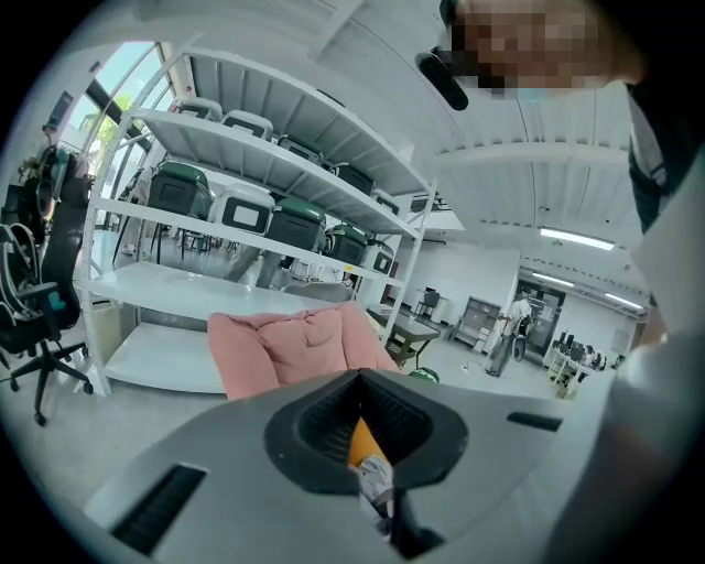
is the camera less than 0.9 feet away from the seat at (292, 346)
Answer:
no
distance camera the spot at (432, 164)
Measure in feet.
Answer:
6.1
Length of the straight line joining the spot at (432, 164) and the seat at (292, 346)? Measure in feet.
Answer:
8.5
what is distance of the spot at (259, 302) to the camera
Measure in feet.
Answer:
3.2
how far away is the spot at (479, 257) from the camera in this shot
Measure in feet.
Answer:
12.3
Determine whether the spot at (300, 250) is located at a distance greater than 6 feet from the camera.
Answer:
no
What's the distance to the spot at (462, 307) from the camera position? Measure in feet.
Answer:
13.0
